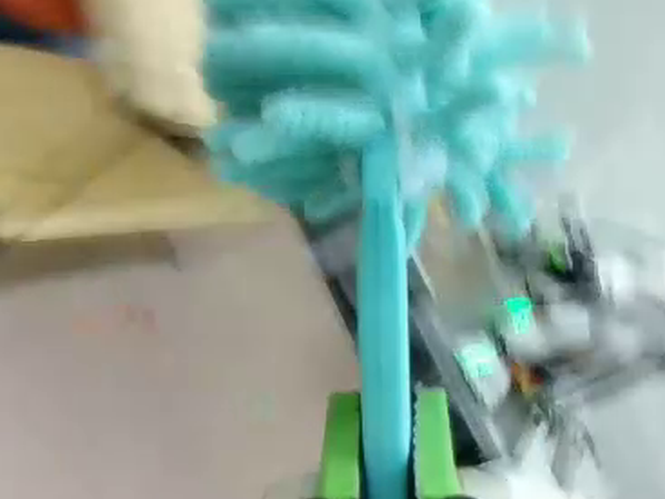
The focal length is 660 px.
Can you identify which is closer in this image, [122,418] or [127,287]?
[122,418]

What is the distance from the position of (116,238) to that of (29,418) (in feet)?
0.969

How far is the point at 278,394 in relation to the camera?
97.8 centimetres

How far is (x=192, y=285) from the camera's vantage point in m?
0.927

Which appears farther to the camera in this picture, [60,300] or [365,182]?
[60,300]

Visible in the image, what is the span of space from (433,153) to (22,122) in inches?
21.00

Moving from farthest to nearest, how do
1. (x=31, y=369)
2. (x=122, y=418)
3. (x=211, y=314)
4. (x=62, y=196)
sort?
1. (x=211, y=314)
2. (x=122, y=418)
3. (x=31, y=369)
4. (x=62, y=196)

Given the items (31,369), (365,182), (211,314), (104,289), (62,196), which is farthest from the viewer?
(211,314)

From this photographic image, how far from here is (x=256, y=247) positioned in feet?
3.662

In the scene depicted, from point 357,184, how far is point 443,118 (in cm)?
2.2

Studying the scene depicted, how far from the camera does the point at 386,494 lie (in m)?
0.121

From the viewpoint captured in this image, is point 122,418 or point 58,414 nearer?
point 58,414

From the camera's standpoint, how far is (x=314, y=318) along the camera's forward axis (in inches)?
45.98

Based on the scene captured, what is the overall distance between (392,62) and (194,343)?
31.44 inches

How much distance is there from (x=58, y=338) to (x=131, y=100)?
1.256 ft

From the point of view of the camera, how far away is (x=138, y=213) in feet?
2.121

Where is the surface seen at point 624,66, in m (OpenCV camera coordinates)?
(1.205, -0.766, 2.474)

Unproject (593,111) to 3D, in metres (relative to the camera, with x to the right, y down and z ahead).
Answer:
(1.091, -0.583, 2.572)

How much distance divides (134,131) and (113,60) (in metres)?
0.307

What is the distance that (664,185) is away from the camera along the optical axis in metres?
2.530

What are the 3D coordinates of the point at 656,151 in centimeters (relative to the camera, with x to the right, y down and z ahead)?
(135.8, -41.6, 251.0)

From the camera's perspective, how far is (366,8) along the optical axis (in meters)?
0.120

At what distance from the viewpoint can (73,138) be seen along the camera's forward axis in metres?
0.606
